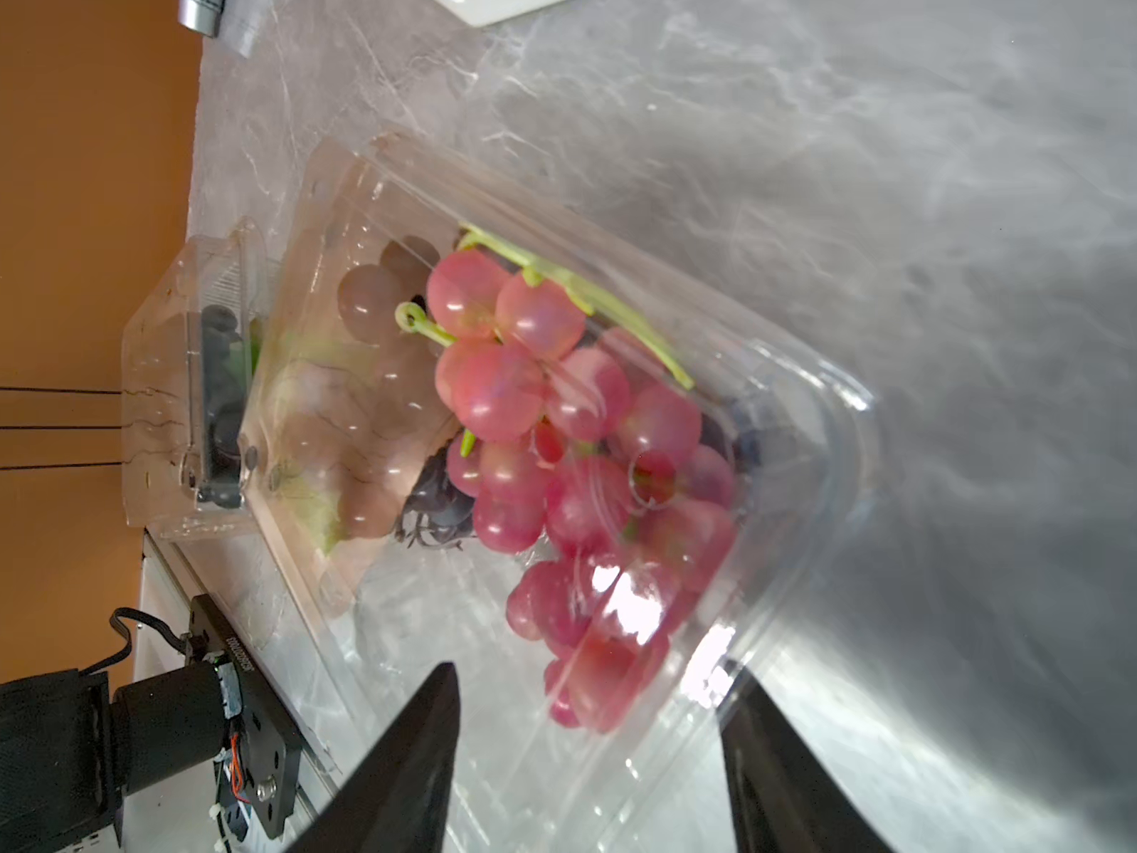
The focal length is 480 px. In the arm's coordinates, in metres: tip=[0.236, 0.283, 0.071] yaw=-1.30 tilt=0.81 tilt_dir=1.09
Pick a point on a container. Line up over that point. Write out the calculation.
Container: pixel (194, 332)
Spot straight below the gripper: (716, 607)
Error right in the picture ≈ -0.209 m
Error up in the picture ≈ 0.090 m
Picture right, in the arm's axes = (cos(yaw), sin(yaw)) = (cos(-1.30), sin(-1.30)) = (0.267, -0.964)
Picture up, in the arm's axes = (-sin(yaw), cos(yaw)) = (0.964, 0.267)
Move = error right × picture right + error up × picture up = -0.209 × (0.267, -0.964) + 0.090 × (0.964, 0.267) = (0.031, 0.226) m
Target = tip + move = (0.236, 0.283) + (0.031, 0.226) = (0.267, 0.509) m
Distance to move = √(0.031² + 0.226²) = 0.228 m
Lined up before the move (within 0.02 m)? 0.228 ≥ 0.02, so no
